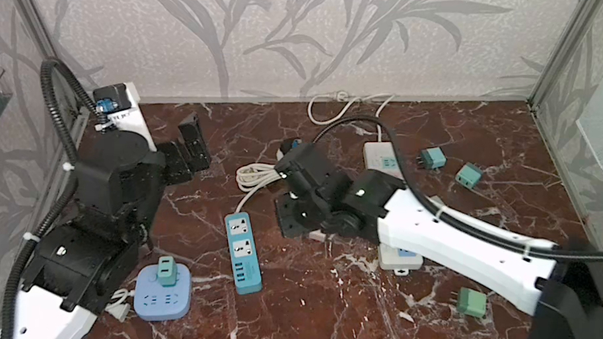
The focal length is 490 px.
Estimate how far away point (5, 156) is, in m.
1.005
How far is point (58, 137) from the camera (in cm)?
45.4
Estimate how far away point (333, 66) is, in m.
1.217
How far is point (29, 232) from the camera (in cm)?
49.1
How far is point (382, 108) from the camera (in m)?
1.219
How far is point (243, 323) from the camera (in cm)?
88.9
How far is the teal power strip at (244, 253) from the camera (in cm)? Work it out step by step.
Edge pixels: (237, 213), (251, 293)
True size ≈ 16.6 cm
Size in the image = √((251 − 237)² + (293 − 213)²) = 81 px
Distance from the camera = focal length × true size / size in the image = 490 × 16.6 / 81 = 100.4 cm
